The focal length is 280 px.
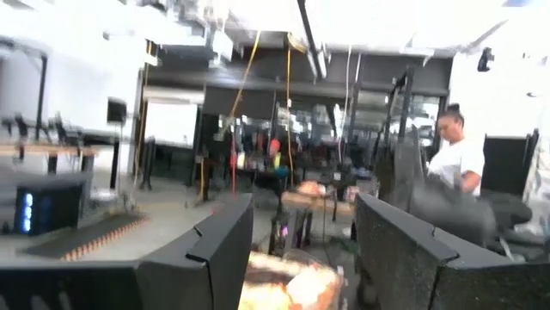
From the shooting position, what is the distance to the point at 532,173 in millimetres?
3117

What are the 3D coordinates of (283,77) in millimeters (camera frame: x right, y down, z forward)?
(96, -1442, 5045)

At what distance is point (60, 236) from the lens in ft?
9.40

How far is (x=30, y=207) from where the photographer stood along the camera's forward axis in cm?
276.4

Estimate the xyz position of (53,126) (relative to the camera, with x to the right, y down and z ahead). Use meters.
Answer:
(-2.932, -0.412, 3.600)

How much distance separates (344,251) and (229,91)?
3.51 m

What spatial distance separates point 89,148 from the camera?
3614 mm

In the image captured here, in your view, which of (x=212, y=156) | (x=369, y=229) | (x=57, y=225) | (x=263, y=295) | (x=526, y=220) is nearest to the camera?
(x=369, y=229)

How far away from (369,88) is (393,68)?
1.754 ft

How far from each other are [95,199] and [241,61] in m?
3.30

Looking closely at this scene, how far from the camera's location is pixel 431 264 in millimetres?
60

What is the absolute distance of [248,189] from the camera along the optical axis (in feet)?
16.13

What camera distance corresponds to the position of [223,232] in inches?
2.83

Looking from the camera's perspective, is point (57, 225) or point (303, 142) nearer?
point (57, 225)

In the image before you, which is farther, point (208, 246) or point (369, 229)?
point (369, 229)

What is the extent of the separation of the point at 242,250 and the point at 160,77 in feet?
19.59

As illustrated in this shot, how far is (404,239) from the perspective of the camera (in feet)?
0.23

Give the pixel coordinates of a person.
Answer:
(455,155)
